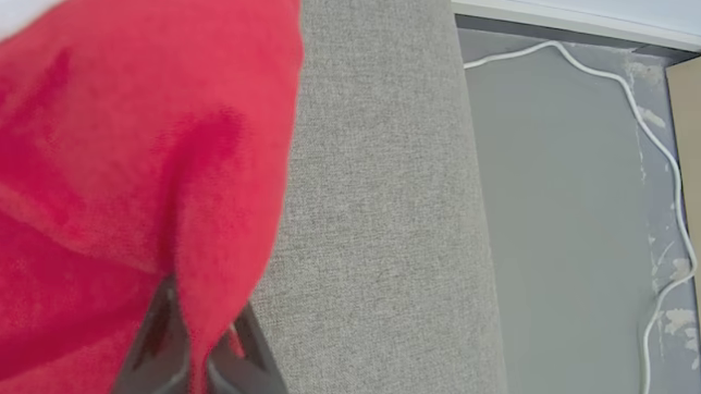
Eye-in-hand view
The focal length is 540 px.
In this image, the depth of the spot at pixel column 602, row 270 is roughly 806mm.
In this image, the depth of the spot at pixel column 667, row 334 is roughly 855mm.
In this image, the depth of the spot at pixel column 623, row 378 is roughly 807mm.
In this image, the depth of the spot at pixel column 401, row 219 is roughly 264mm.
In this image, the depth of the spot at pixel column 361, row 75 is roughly 268mm.
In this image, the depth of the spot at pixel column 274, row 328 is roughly 207mm.
